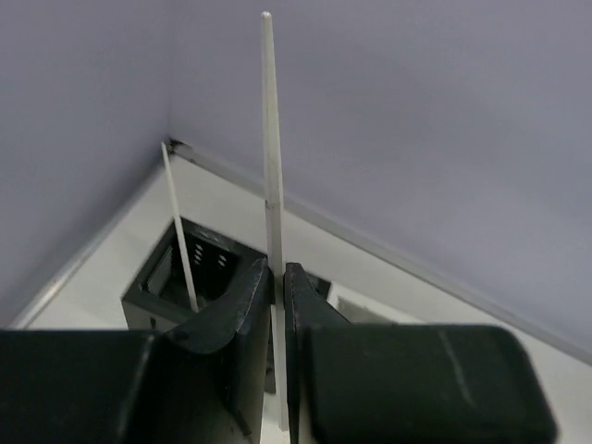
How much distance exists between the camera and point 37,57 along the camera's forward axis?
0.294m

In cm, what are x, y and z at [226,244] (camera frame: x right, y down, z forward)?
(-7.3, 1.9, 40.0)

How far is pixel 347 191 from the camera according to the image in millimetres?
558

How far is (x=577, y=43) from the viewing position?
12.64 inches

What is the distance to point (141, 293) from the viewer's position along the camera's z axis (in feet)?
1.121

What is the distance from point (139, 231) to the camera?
52.0cm

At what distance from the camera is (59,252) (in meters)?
0.451

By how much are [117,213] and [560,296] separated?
68.3 cm

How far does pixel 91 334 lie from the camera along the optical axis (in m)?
0.033

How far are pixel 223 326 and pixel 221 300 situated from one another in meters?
0.018

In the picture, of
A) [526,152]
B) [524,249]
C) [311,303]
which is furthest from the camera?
[524,249]

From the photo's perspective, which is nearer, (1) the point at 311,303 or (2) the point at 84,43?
(1) the point at 311,303

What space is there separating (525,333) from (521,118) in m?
0.408

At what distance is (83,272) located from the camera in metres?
0.468

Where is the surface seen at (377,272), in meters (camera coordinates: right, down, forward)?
(0.142, 0.075, 0.602)

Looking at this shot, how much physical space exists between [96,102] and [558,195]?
545mm

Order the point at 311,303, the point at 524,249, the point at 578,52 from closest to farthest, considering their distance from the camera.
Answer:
the point at 311,303 → the point at 578,52 → the point at 524,249

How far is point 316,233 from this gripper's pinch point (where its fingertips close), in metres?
0.463

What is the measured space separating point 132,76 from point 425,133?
1.173 feet

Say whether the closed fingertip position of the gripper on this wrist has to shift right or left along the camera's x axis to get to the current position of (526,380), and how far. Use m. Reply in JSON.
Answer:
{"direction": "right", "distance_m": 0.025}

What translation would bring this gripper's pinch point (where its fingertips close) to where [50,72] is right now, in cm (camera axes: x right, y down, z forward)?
(-20.7, -15.3, 16.4)

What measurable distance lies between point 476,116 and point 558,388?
437 millimetres

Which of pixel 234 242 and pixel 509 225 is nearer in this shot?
pixel 234 242

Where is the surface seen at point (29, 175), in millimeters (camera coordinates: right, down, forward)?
(-256, -51, 347)

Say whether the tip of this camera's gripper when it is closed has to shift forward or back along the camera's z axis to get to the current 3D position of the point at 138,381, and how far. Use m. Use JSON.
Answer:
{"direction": "back", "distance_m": 0.112}

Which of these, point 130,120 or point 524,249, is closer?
point 130,120

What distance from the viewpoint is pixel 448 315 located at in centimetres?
59.2
